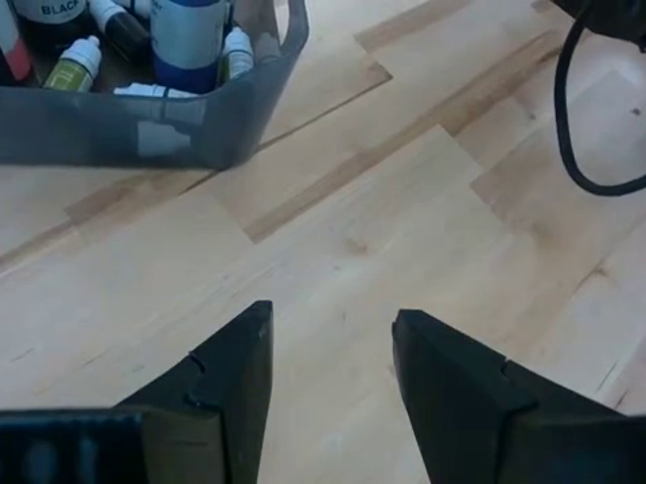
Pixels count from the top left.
Prompt: Camera-to-spot at pixel x=119, y=393 range?
(A) 1119 mm (B) 173 mm (C) 322 mm (D) 600 mm
Response: B

Prompt: the depth at the spot at pixel x=474, y=239?
(A) 569 mm (B) 385 mm (C) 176 mm (D) 260 mm
Response: D

Prompt: Say whether the spot at pixel x=509, y=315 is located less than 360 mm from the camera that shot this.
(A) Yes (B) No
Response: A

Prompt: i need the depth for the spot at pixel x=338, y=214
(A) 241 mm (B) 68 mm (C) 128 mm (D) 36 mm
Response: A

Prompt: Depth reading at the spot at pixel x=596, y=461?
(A) 47 mm (B) 32 mm (C) 68 mm
Response: A

Prompt: What's the as-the-crow-flies distance from the spot at pixel x=474, y=239 to the spot at pixel x=127, y=178?
(A) 195 mm (B) 133 mm
Response: A

Prompt: What depth would a depth sensor at the camera report for the spot at pixel x=288, y=378?
(A) 533 mm (B) 196 mm (C) 323 mm (D) 118 mm
Response: B

Prompt: need distance the spot at pixel x=288, y=378 to the spot at pixel x=509, y=315
(A) 129 mm (B) 194 mm (C) 290 mm (D) 86 mm
Response: A

